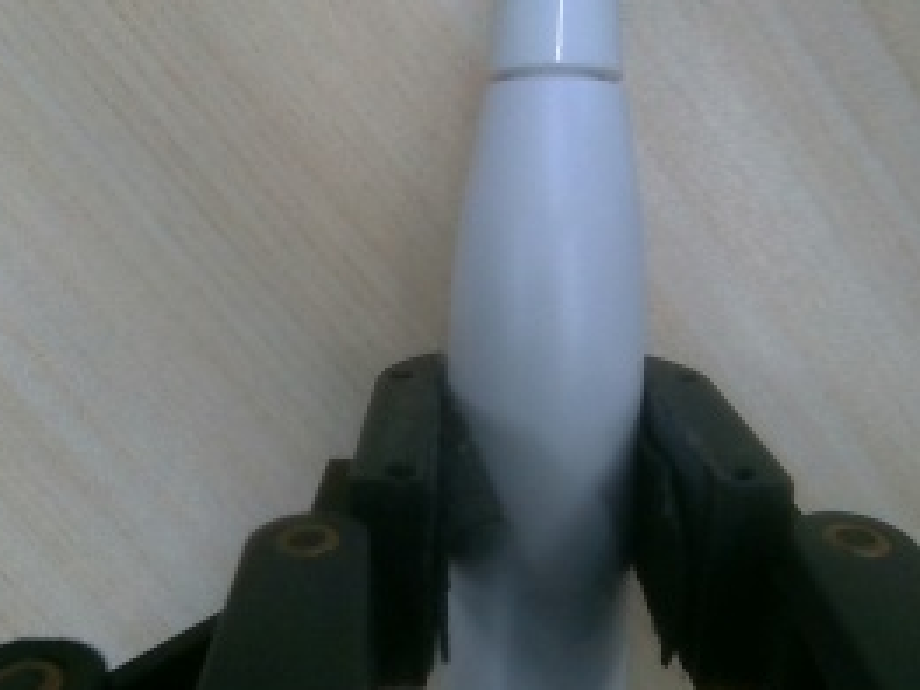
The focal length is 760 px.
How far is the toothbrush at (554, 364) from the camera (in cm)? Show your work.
True size ≈ 2.2 cm
Opposite edges: (449, 363), (641, 365)
Size in pixels = sqrt((641 - 449)^2 + (365 - 363)^2) = 192 px
Depth = focal length * true size / size in pixels = 760 * 2.2 / 192 = 8.7 cm
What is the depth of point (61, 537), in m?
0.12
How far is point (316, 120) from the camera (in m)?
0.11
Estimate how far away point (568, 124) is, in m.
0.08
